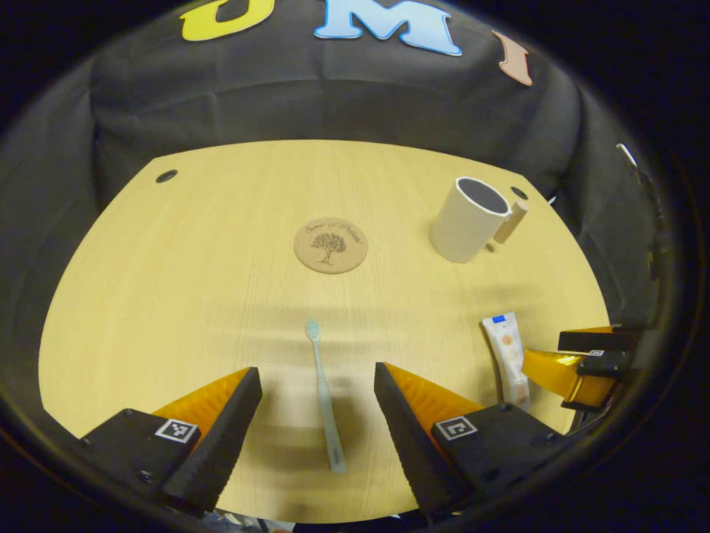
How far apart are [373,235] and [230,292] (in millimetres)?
196

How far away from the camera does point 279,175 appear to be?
370mm

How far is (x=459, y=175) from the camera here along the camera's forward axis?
48.0cm

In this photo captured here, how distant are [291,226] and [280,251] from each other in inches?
1.90

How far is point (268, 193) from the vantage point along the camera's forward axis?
33.3 cm

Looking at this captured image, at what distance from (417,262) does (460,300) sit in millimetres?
78

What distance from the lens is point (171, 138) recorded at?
1.291 ft

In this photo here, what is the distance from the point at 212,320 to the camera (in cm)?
19.9

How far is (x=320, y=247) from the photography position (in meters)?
0.278

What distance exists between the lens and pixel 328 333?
218 millimetres

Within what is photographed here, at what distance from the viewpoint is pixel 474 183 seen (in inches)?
10.71

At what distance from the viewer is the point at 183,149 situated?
438 mm

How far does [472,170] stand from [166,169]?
2.458 feet

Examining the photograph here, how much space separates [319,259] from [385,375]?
0.174m

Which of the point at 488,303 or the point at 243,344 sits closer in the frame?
the point at 243,344

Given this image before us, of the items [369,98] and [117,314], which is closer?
[117,314]

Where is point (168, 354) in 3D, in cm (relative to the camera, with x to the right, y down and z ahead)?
(-18.3, 10.2, 16.4)

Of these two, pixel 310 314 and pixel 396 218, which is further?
pixel 396 218

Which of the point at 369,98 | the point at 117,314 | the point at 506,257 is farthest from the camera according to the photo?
the point at 369,98

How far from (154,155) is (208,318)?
637mm

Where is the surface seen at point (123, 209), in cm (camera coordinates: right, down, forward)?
(-42.6, -12.9, 26.6)

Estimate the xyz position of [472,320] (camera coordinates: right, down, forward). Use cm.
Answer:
(14.5, 7.1, 25.2)

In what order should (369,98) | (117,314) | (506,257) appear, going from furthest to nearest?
(369,98), (506,257), (117,314)
